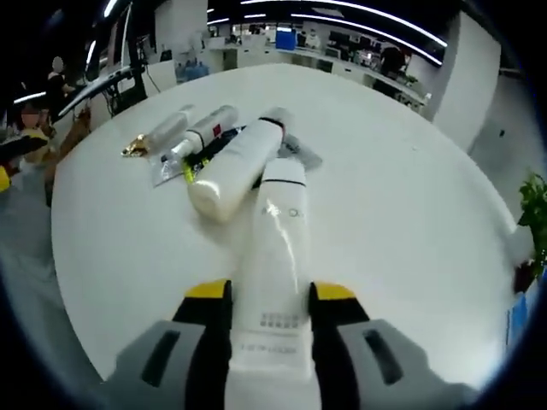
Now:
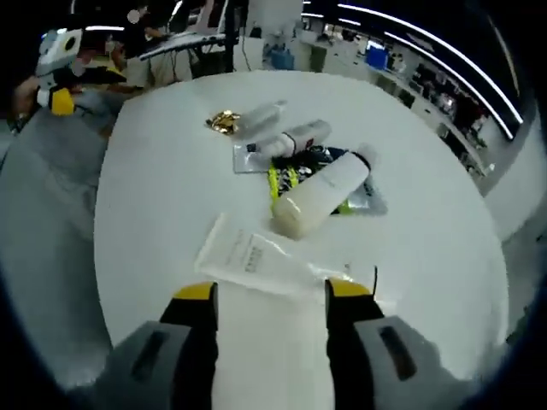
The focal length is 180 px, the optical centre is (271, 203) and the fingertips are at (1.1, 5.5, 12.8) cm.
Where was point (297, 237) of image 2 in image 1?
[222, 218]
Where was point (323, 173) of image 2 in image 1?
[229, 147]
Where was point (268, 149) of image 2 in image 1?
[177, 151]
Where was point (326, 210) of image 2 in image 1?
[244, 180]
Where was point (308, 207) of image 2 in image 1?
[221, 182]
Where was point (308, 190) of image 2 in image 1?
[216, 167]
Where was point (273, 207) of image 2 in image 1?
[192, 200]
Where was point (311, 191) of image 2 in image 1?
[219, 167]
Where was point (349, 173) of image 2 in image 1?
[258, 137]
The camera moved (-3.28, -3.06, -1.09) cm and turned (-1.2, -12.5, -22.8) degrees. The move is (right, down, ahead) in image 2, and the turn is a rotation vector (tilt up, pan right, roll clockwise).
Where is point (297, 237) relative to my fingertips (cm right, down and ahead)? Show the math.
In image 1: (222, 218)
Lens distortion: small
Corrected for the turn = (222, 218) rotated by (1.2, 12.5, 22.8) degrees = (260, 202)
Parallax in x = 260 − 297 = -37 px
Pixels from centre = 260 − 271 = -11 px
Depth = (focal length × move right − pixels from centre × move ahead) / parallax = (180 × (-3.28) − (-11) × (-1.09)) / (-37) = (-590.4 − 11.99) / (-37) = -602.39 / (-37) = 16.3 cm
Right of the camera = (x − centre x) × depth / focal length = (297 − 271) × 16.3 / 180 = 2.4 cm
Down from the camera = (y − centre y) × depth / focal length = (237 − 203) × 16.3 / 180 = 3.1 cm
Offset = (right, down, depth) − fingertips = (2.4, 3.1, 16.3) − (1.1, 5.5, 12.8) = (1.3, -2.4, 3.5) cm
Would closing now pinch that exact spot? no
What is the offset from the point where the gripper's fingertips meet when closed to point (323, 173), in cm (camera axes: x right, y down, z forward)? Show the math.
In image 1: (229, 147)
Lens distortion: small
Corrected for the turn = (229, 147) rotated by (1.2, 12.5, 22.8) degrees = (293, 139)
Parallax in y = 139 − 173 = -34 px
Pixels from centre = 139 − 203 = -64 px
Depth = (focal length × move down − pixels from centre × move ahead) / parallax = (180 × (-3.06) − (-64) × (-1.09)) / (-34) = (-550.8 − 69.76) / (-34) = -620.56 / (-34) = 18.3 cm
Right of the camera ≈ 5.5 cm
Down from the camera ≈ -3.2 cm
Offset = (right, down, depth) − fingertips = (5.5, -3.2, 18.3) − (1.1, 5.5, 12.8) = (4.4, -8.7, 5.5) cm
Would closing now pinch that exact spot? no
